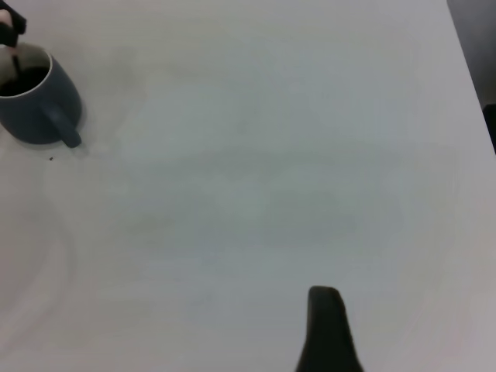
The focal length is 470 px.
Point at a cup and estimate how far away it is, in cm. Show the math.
Position in the image: (35, 108)
Edges: (41, 47), (41, 143)
Size in pixels = 143 - 47 = 96 px
Physical size ≈ 10.8 cm
Depth = focal length * physical size / size in pixels = 470 * 10.8 / 96 = 52.9 cm
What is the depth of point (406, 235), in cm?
51.0
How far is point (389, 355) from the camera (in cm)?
45.0
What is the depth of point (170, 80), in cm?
61.0
